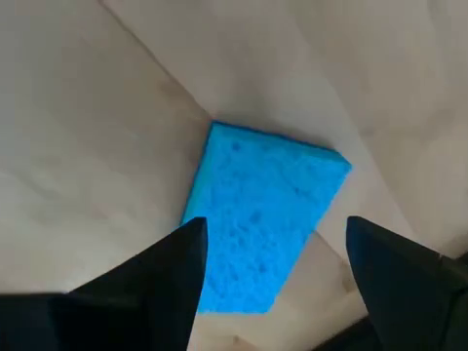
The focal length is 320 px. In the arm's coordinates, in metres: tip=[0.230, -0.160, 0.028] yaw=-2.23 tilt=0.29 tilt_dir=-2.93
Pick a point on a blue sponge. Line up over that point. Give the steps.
Blue sponge: at (269, 178)
Going straight down, the gripper lands at: (260, 190)
Error right in the picture ≈ 0.004 m
Error up in the picture ≈ 0.005 m
Picture right, in the arm's axes = (cos(yaw), sin(yaw)) = (cos(-2.23), sin(-2.23)) = (-0.612, -0.790)
Picture up, in the arm's axes = (-sin(yaw), cos(yaw)) = (0.790, -0.612)
Move = error right · picture right + error up · picture up = 0.004 · (-0.612, -0.790) + 0.005 · (0.790, -0.612) = (0.002, -0.006) m
Goal = tip + move = (0.230, -0.160) + (0.002, -0.006) = (0.232, -0.166) m
Distance to move = √(0.002² + (-0.006)²) = 0.006 m
Lined up already (within 0.02 m)? 0.006 < 0.02, so yes
